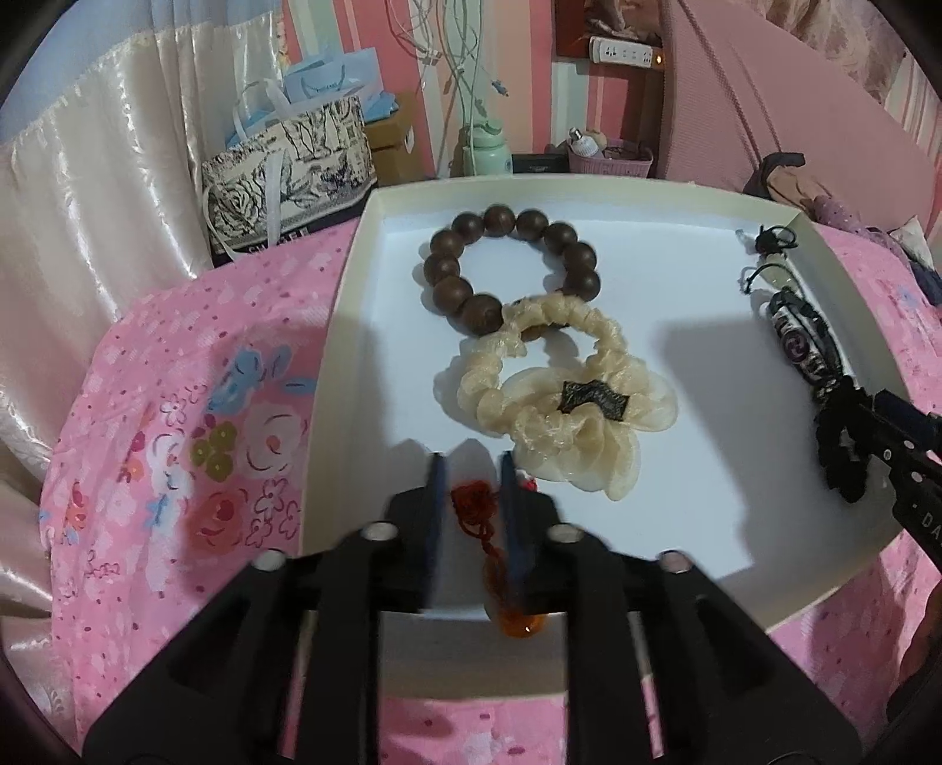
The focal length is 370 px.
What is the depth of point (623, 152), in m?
0.719
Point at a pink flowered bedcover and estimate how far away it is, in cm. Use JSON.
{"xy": [177, 412], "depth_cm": 15.4}
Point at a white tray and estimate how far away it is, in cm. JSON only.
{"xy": [365, 306], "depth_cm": 17.5}
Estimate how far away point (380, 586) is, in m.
0.065
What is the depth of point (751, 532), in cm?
11.2
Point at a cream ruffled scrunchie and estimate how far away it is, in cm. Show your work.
Position in the image: (566, 389)
Edges: (481, 338), (636, 439)
Apparent size = sqrt((636 - 481)^2 + (439 - 338)^2) = 185 px
Real size ≈ 7.3 cm
Distance = focal length * real size / apparent size = 370 * 7.3 / 185 = 14.6 cm
